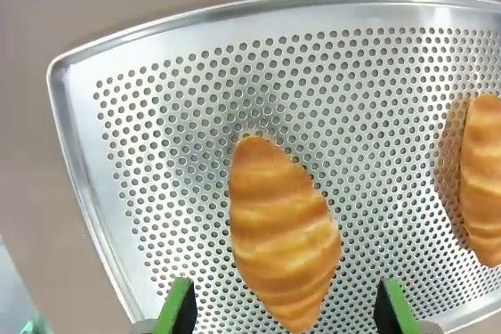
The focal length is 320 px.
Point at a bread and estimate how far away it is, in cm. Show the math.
Location: (286, 236)
Edges: (233, 253), (328, 210)
Apparent size = √((328 − 233)² + (253 − 210)²) = 104 px
True size ≈ 6.2 cm
Distance = focal length × true size / apparent size = 320 × 6.2 / 104 = 19.1 cm
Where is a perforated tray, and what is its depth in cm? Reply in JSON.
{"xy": [359, 80], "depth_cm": 19.5}
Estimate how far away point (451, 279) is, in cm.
26.6
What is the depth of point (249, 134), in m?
0.20
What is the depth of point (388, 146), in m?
0.21
